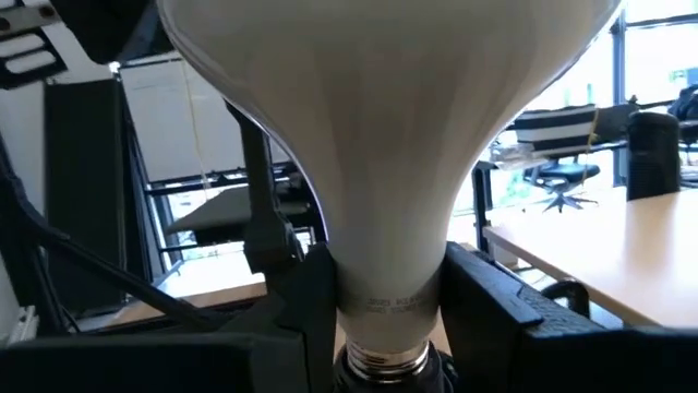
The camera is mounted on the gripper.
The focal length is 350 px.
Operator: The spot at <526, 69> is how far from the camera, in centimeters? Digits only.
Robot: 6.3
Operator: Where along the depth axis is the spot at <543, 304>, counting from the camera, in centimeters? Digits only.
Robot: 6.7
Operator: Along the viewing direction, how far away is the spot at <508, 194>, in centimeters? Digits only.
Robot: 295.0
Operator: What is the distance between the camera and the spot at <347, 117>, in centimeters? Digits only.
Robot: 6.6
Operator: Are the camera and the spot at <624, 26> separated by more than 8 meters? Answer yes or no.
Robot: no
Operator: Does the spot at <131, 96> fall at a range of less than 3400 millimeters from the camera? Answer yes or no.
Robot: yes
